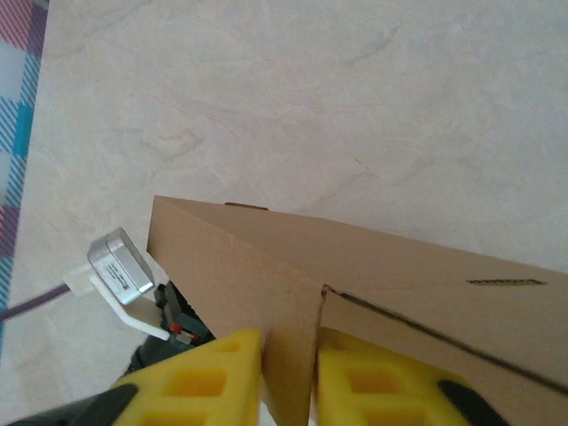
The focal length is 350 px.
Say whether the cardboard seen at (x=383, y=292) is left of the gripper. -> no
